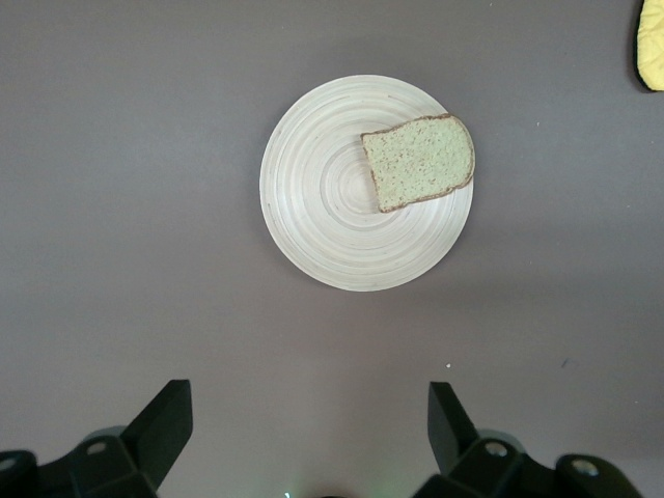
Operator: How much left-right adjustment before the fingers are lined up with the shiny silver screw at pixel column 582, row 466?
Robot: 0.069 meters to the right
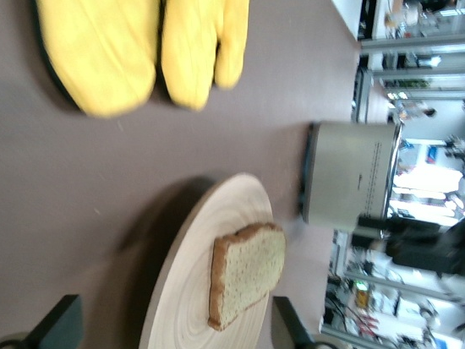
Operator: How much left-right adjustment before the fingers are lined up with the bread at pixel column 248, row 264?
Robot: 0.072 meters to the right
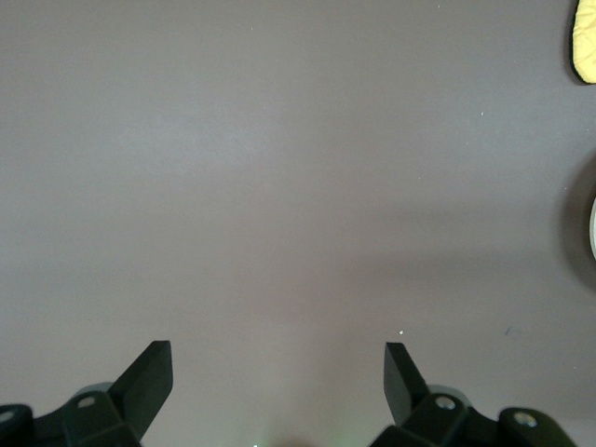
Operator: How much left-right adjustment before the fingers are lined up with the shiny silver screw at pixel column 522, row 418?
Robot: 0.069 meters to the right
